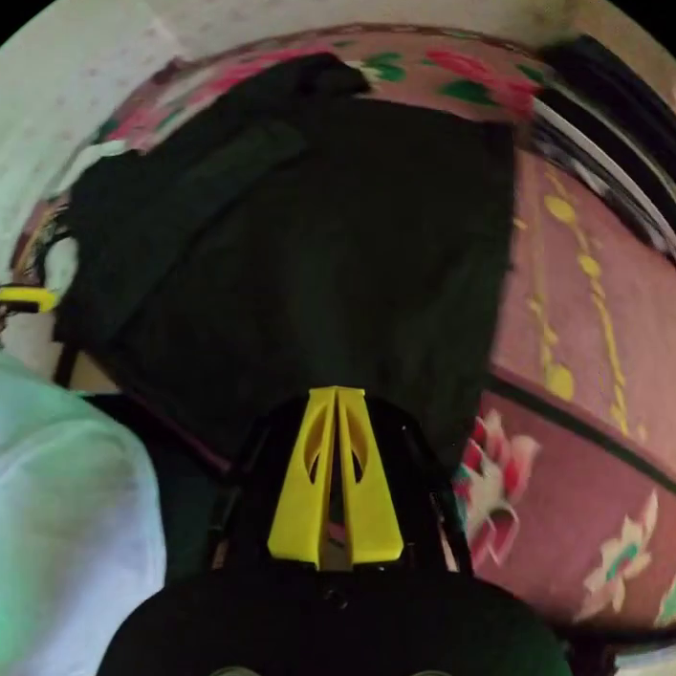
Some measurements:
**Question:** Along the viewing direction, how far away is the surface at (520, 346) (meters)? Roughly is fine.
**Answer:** Approx. 0.27 m

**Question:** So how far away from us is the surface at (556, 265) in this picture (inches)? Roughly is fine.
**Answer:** Approx. 11 in

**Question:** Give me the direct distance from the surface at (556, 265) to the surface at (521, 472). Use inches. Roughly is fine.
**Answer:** Approx. 10 in

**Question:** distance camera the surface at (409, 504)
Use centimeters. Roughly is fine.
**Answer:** Approx. 6 cm

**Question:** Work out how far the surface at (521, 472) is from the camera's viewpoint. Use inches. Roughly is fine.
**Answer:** Approx. 9 in

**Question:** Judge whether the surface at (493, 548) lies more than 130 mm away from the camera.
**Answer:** Yes

